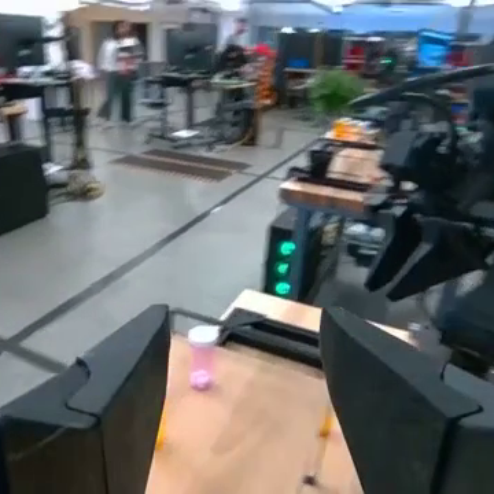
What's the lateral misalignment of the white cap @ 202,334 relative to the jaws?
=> Left: 2.1 centimetres.
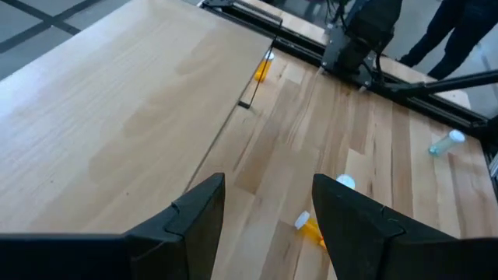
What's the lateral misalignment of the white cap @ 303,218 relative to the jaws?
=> Right: 6.6 centimetres.
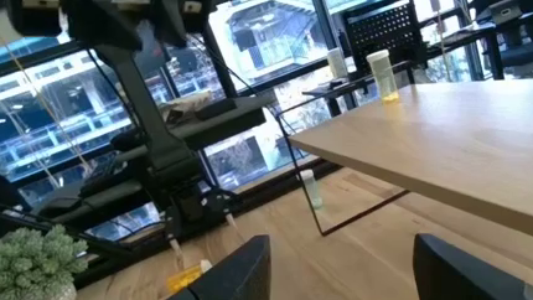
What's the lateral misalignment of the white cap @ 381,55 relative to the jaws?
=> Right: 7.3 centimetres.
